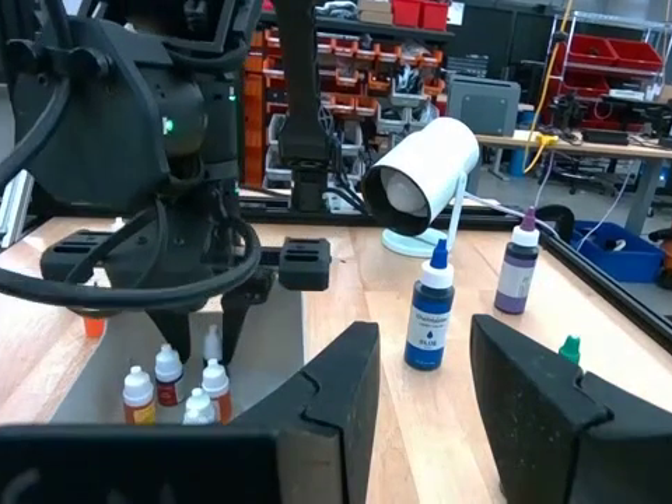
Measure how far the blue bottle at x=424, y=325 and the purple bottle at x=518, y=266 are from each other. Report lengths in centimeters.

~14.5 cm

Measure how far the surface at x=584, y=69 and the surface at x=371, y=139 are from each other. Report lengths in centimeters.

~226.6 cm

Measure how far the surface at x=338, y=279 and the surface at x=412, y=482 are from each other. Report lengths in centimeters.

~27.5 cm

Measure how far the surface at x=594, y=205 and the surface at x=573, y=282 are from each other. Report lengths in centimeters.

~320.1 cm

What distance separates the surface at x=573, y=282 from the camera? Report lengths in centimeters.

~54.0 cm

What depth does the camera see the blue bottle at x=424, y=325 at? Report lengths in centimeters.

~36.3 cm

